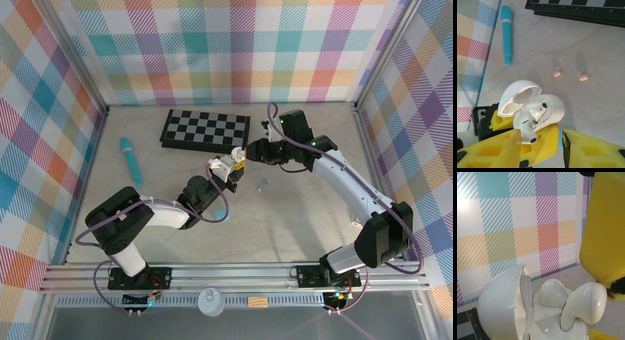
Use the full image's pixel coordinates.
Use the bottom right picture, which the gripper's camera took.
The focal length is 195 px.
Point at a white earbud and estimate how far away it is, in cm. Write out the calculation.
Position in the image: (584, 303)
Edges: (562, 311), (606, 298)
Size in the image = sqrt((606 - 562)^2 + (311 - 298)^2) = 46 px
Physical size: about 1.7 cm
Distance from the camera = focal length * physical size / size in the image = 195 * 1.7 / 46 = 7.2 cm
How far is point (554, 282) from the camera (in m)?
0.09
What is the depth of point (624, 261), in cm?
6.3
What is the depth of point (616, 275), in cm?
6.8
